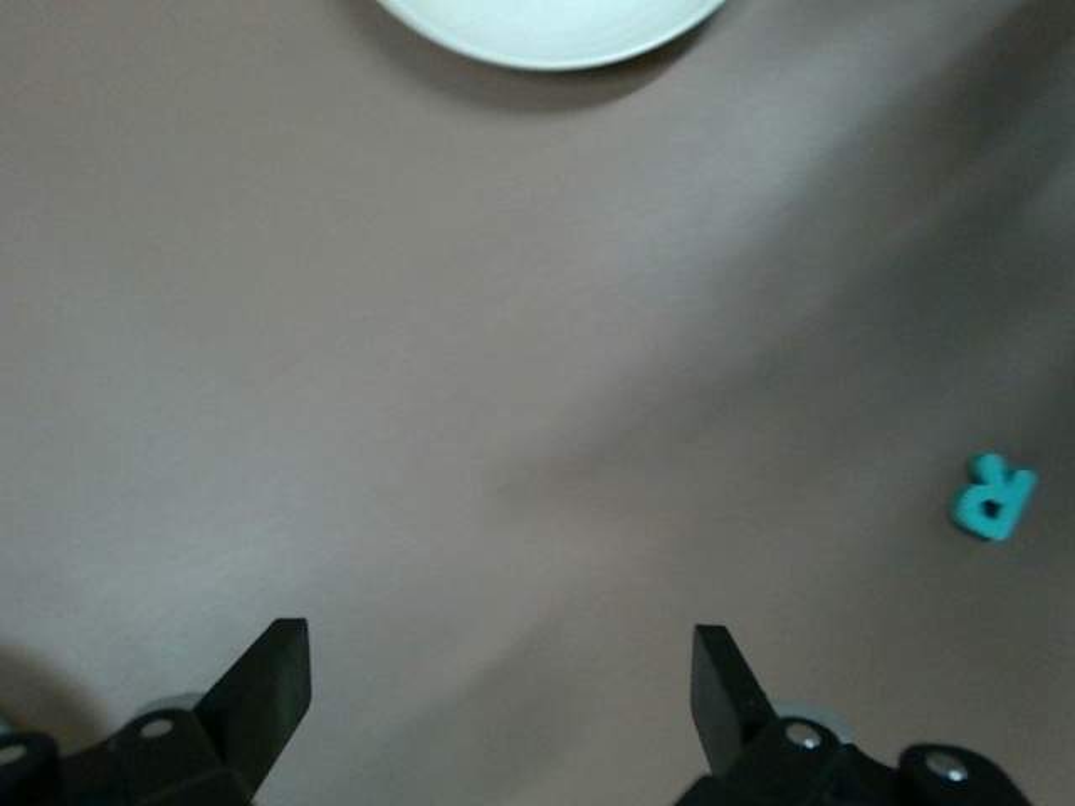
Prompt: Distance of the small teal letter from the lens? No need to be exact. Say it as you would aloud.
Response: twenty-nine centimetres

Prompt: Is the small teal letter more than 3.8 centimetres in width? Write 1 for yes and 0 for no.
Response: 0

